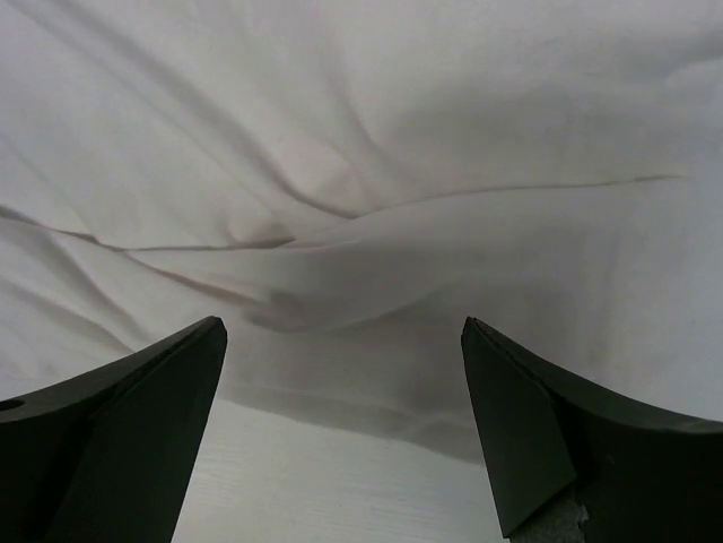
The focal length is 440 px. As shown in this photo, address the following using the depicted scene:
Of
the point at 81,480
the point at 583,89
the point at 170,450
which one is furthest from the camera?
the point at 583,89

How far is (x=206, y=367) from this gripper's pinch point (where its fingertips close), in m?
0.04

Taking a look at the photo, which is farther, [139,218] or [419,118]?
[139,218]

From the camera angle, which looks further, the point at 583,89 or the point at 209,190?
the point at 209,190

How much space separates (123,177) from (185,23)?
0.07m

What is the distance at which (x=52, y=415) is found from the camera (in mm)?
68

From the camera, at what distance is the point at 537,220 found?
0.17m

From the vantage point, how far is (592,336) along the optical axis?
0.594ft

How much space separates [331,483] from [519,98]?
21.1 centimetres

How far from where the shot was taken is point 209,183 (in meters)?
0.18

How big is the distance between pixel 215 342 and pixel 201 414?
0.074ft

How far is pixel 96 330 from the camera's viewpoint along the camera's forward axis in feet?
0.75

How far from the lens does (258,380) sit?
22.3 centimetres

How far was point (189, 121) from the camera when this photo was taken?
0.576ft

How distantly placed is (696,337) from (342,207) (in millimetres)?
149

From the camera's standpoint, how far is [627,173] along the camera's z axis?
15.4 centimetres

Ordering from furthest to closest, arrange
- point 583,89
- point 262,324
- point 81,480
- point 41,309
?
point 41,309 > point 262,324 > point 583,89 > point 81,480

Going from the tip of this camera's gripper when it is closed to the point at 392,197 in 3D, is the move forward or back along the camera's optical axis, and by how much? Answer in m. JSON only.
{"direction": "forward", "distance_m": 0.024}

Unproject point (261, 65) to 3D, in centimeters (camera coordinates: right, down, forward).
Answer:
(-3.7, -7.9, 16.2)

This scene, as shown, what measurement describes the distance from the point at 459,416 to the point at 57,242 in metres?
0.21

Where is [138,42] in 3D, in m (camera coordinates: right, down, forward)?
(-0.085, -0.090, 0.167)

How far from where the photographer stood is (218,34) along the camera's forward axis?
16.1 cm

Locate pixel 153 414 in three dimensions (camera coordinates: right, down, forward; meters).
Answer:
(-0.047, 0.030, 0.098)

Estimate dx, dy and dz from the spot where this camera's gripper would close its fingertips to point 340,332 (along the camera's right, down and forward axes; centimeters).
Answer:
(-0.3, 0.8, 5.3)

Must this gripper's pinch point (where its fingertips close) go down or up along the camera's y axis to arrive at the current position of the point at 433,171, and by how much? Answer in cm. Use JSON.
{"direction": "up", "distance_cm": 5.7}

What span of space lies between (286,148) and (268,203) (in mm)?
24

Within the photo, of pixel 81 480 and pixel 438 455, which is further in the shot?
pixel 438 455
